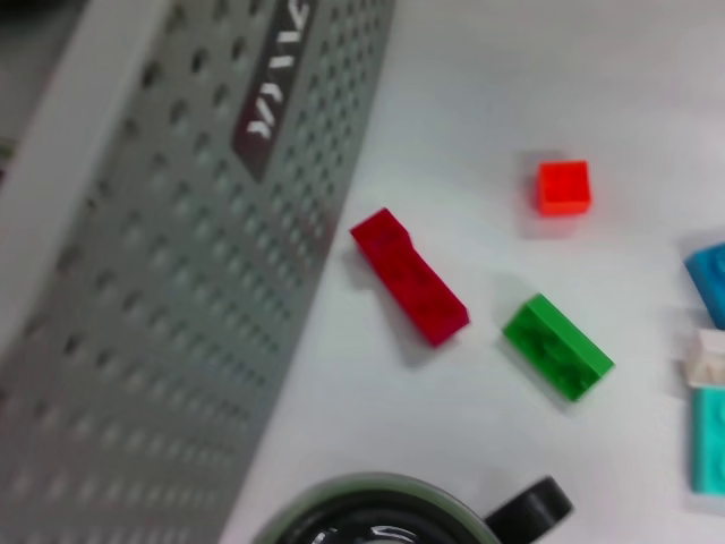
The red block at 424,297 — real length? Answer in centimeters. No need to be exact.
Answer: 5 centimeters
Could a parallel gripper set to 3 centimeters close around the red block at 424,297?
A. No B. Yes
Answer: B
